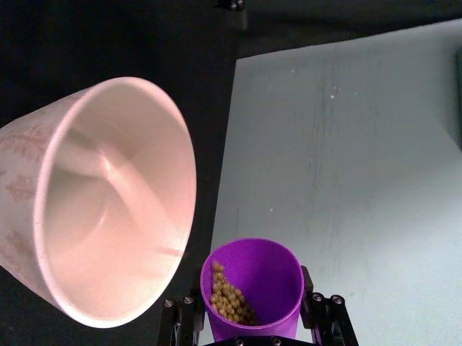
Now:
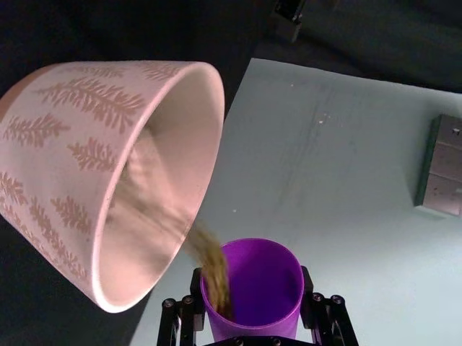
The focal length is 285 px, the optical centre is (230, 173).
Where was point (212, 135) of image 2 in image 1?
[181, 142]
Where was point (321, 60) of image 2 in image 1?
[312, 36]
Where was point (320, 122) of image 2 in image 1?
[332, 97]
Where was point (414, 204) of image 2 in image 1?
[461, 148]
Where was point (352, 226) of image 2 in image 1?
[398, 191]
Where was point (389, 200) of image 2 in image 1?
[431, 152]
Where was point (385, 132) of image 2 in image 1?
[404, 84]
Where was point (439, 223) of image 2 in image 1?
out of view
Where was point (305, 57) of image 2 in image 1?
[295, 39]
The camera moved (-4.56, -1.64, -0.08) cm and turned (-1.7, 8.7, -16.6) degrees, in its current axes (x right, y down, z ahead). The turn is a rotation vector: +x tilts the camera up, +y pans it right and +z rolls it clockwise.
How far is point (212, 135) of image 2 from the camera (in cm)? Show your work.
Match in image 1: (181, 142)
Lens distortion: small
With the camera's turn undone = (181, 142) rotated by (1.7, -8.7, 16.6) degrees = (148, 113)
Parallax in x = 148 - 212 = -64 px
Pixels from centre = 148 - 230 = -82 px
Depth = (focal length * move right - pixels from centre * move ahead) / parallax = (285 * (-4.56) - (-82) * (-0.08)) / (-64) = (-1299.6 - 6.56) / (-64) = -1306.16 / (-64) = 20.4 cm
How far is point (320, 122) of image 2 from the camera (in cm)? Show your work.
Match in image 1: (332, 97)
Lens distortion: small
With the camera's turn undone = (332, 97) rotated by (1.7, -8.7, 16.6) degrees = (304, 117)
Parallax in x = 304 - 320 = -16 px
Pixels from centre = 304 - 230 = 74 px
Depth = (focal length * move right - pixels from centre * move ahead) / parallax = (285 * (-4.56) - 74 * (-0.08)) / (-16) = (-1299.6 - (-5.92)) / (-16) = -1293.68 / (-16) = 80.9 cm
